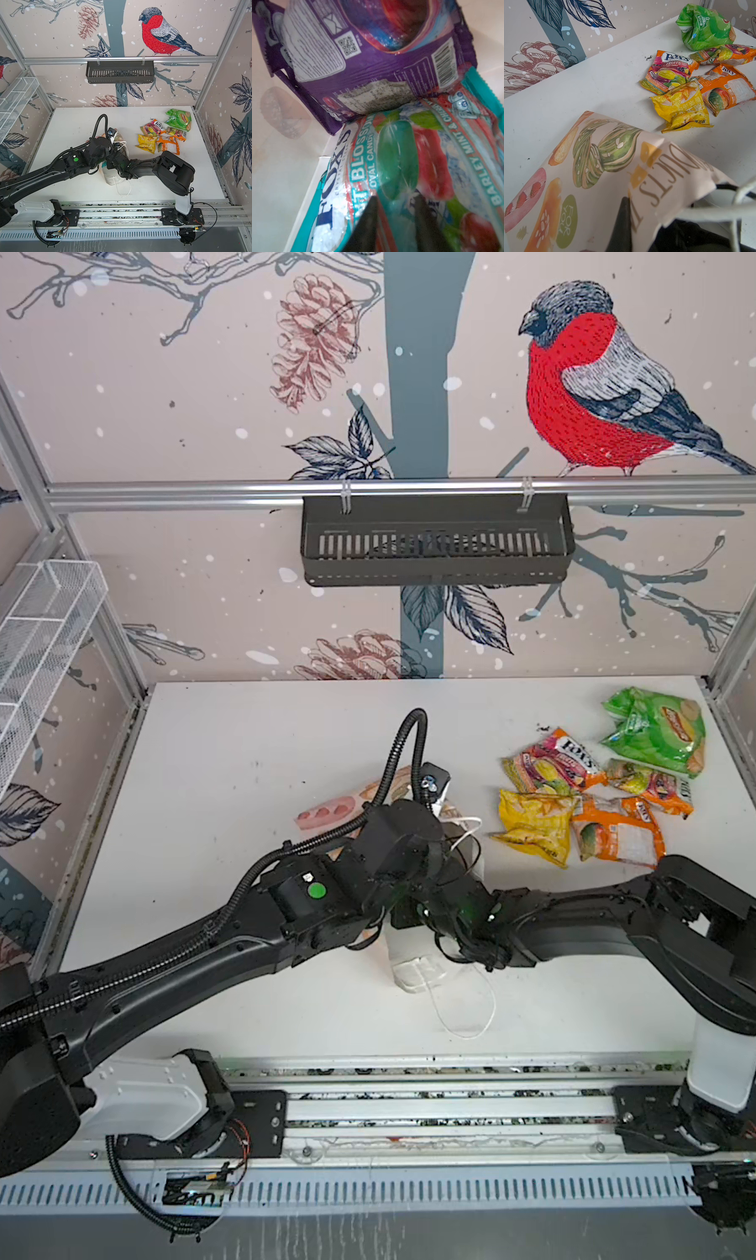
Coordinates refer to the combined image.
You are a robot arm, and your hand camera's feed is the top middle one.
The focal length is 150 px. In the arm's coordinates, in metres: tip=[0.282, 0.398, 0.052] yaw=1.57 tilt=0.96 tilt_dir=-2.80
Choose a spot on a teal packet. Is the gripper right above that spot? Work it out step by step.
Teal packet: at (414, 152)
Spot straight below the gripper: (394, 202)
Gap right in the picture ≈ 0.018 m
Gap up in the picture ≈ 0.026 m
Picture right, in the arm's axes = (cos(yaw), sin(yaw)) = (cos(1.57), sin(1.57)) = (0.001, 1.000)
Picture up, in the arm's axes = (-sin(yaw), cos(yaw)) = (-1.000, 0.001)
Move = gap right × picture right + gap up × picture up = 0.018 × (0.001, 1.000) + 0.026 × (-1.000, 0.001) = (-0.026, 0.018) m
Target = tip + move = (0.282, 0.398) + (-0.026, 0.018) = (0.256, 0.416) m
Length of the move = √((-0.026)² + 0.018²) = 0.032 m
Lined up (within 0.02 m)? 0.032 ≥ 0.02, so no
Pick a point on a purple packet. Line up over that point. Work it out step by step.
Purple packet: at (368, 63)
Spot straight below the gripper: (394, 202)
Gap right in the picture ≈ 0.000 m
Gap up in the picture ≈ 0.074 m
Picture right, in the arm's axes = (cos(yaw), sin(yaw)) = (cos(1.57), sin(1.57)) = (0.001, 1.000)
Picture up, in the arm's axes = (-sin(yaw), cos(yaw)) = (-1.000, 0.001)
Move = gap right × picture right + gap up × picture up = 0.000 × (0.001, 1.000) + 0.074 × (-1.000, 0.001) = (-0.074, 0.000) m
Target = tip + move = (0.282, 0.398) + (-0.074, 0.000) = (0.208, 0.398) m
Length of the move = √((-0.074)² + 0.000²) = 0.074 m
Lined up before the move (within 0.02 m)? 0.074 ≥ 0.02, so no
